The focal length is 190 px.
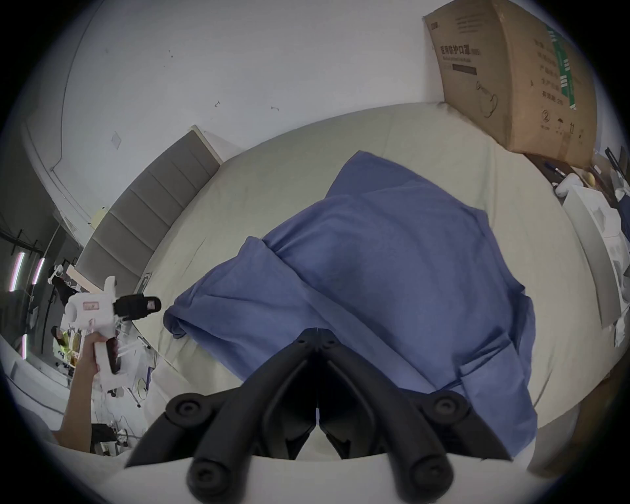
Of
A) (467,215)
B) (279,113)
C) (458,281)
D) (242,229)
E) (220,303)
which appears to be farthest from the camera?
(279,113)

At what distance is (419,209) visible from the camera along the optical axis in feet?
0.905

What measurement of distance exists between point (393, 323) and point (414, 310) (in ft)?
0.097

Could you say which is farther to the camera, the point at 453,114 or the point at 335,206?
the point at 453,114

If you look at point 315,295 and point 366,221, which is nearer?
point 315,295

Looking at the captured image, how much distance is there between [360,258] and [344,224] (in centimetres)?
7.2

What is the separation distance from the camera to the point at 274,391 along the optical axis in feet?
0.180

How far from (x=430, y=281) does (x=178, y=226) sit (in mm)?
979

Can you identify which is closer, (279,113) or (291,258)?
(291,258)

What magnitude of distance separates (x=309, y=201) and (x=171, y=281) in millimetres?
495

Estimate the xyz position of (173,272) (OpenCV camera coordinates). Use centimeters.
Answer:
(-46.6, 6.8, 50.3)

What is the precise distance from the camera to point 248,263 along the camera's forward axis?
1.130ft

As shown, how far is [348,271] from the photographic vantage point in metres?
0.261

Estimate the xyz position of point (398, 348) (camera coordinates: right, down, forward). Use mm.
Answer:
(93, 107, 176)

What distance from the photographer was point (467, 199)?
254mm

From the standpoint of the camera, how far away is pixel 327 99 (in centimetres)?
77.8

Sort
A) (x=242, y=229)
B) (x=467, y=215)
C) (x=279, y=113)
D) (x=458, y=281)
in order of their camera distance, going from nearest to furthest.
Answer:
(x=458, y=281)
(x=467, y=215)
(x=242, y=229)
(x=279, y=113)

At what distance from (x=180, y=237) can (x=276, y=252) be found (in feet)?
1.904

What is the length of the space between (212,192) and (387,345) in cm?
93.6

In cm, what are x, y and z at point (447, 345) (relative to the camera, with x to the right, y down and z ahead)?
(14.4, 10.1, 15.4)

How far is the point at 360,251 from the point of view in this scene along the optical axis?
27.2 cm

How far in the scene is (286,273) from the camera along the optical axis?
0.948ft

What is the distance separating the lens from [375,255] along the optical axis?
0.848 ft
